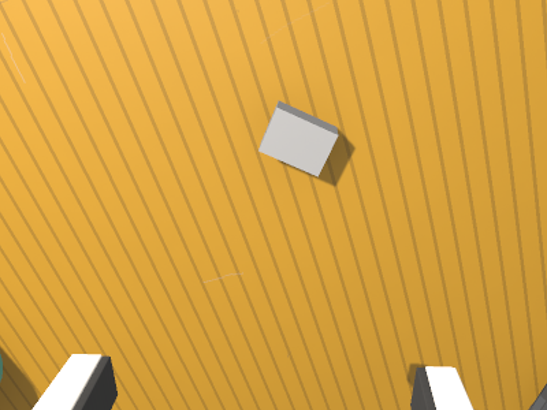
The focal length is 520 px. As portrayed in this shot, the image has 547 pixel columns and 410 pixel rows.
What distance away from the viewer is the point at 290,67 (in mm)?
289

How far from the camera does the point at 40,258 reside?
0.34m

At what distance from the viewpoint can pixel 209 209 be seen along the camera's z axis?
0.32 meters

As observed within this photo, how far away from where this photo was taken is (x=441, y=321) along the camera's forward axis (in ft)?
1.14

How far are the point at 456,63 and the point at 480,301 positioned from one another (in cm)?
15.8

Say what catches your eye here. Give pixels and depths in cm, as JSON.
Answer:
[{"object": "block", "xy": [298, 138], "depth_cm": 28.5}]

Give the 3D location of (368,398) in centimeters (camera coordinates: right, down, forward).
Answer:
(7.2, 14.6, 37.7)

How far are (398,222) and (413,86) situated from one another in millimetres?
82

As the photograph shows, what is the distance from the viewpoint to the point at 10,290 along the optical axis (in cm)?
35.6

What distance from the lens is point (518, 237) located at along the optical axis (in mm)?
318

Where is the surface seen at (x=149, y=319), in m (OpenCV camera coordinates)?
(-0.086, 0.080, 0.359)

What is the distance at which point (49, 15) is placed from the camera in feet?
0.94

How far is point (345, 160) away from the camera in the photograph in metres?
0.31
